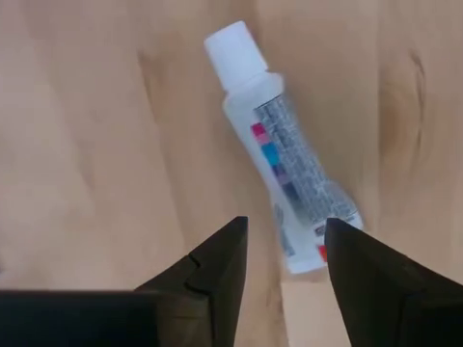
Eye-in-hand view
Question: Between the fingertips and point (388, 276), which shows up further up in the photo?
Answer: the fingertips

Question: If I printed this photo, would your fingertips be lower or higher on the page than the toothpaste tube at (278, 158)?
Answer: lower

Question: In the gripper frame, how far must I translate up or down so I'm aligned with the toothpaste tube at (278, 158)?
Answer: up: 0.021 m

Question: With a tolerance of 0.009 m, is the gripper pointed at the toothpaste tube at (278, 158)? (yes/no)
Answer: no

